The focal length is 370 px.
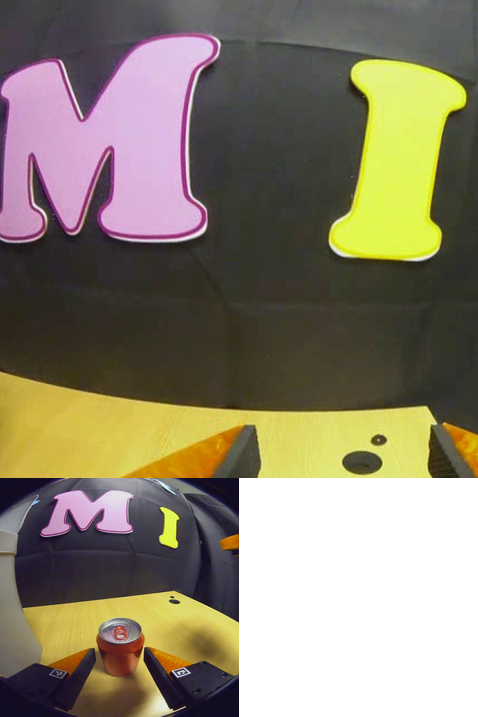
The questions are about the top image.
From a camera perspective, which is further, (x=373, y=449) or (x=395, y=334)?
(x=395, y=334)

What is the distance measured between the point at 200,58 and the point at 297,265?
1.130 feet

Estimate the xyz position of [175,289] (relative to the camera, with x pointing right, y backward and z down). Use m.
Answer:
(-0.090, -0.488, 0.076)

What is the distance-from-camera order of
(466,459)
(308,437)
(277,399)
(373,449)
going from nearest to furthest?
(466,459) → (373,449) → (308,437) → (277,399)

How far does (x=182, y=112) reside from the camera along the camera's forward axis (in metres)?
0.43

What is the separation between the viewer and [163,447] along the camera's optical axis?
17.22 inches

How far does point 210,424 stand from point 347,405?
0.23 m

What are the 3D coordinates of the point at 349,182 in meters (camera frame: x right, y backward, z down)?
(0.139, -0.439, -0.086)

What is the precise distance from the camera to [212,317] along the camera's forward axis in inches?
19.45

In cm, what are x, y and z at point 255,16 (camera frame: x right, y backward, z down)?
(-0.5, -40.6, -35.1)

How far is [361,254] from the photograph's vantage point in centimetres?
45.6

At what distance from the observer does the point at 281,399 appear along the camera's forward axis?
52.0 centimetres

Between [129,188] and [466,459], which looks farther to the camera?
[129,188]

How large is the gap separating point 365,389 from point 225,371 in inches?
8.98

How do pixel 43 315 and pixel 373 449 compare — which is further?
pixel 43 315

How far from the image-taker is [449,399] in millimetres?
489

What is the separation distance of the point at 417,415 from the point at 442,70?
0.62 m

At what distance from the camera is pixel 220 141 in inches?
17.32

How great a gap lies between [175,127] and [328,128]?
7.65 inches

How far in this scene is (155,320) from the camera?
505 millimetres

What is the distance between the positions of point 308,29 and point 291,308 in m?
0.44

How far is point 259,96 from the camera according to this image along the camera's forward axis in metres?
0.43

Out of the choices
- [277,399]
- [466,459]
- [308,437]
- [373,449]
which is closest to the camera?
[466,459]
